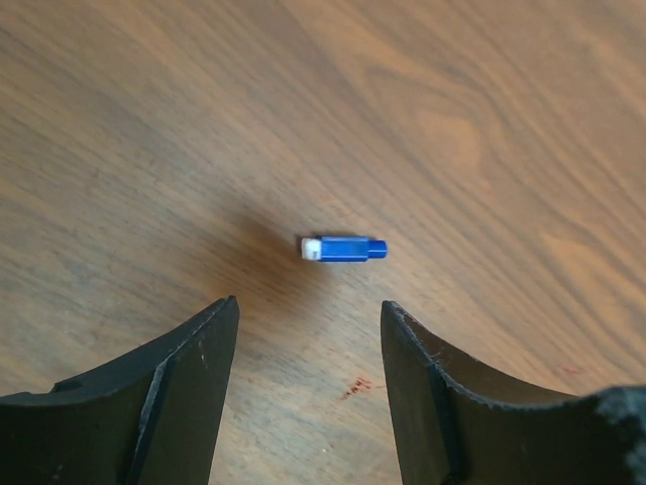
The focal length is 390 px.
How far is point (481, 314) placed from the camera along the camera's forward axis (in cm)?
21.8

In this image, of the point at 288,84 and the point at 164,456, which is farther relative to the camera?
the point at 288,84

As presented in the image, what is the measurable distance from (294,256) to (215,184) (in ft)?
0.162

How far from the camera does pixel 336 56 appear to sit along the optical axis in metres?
0.189

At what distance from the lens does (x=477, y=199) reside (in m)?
0.213

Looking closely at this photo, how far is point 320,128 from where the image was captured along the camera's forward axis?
0.190 metres

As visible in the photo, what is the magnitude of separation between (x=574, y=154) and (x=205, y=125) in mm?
205

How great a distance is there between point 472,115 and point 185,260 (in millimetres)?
164

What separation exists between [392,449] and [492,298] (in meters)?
0.098

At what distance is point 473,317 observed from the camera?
0.711 feet

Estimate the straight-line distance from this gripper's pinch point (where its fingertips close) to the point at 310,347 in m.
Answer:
0.054

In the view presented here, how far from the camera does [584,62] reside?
22.4 cm

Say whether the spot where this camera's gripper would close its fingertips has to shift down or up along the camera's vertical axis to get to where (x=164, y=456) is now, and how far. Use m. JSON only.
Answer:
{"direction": "down", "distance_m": 0.020}

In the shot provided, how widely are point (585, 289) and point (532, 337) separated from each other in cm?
4.6

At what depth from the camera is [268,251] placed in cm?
18.7

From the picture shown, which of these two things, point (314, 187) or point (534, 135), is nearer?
point (314, 187)

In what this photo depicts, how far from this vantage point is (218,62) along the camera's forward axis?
0.579 ft

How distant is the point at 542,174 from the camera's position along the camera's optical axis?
22.2 centimetres

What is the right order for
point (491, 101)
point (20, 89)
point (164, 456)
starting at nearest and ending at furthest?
point (164, 456) → point (20, 89) → point (491, 101)

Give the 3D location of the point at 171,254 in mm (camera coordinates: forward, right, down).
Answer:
(177, -71, 4)

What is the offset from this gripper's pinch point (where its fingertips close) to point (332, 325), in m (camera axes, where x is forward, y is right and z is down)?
(0.049, 0.010, 0.016)

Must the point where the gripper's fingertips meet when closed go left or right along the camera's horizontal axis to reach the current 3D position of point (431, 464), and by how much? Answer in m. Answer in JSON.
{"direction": "right", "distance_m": 0.029}

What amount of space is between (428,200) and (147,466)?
17.1 centimetres

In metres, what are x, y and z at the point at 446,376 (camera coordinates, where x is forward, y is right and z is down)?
(0.079, 0.024, 0.026)

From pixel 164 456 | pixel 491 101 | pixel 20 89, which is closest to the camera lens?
pixel 164 456

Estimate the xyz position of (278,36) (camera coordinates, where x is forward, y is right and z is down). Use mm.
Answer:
(182, -24, -97)

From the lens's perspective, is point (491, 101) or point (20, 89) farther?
point (491, 101)
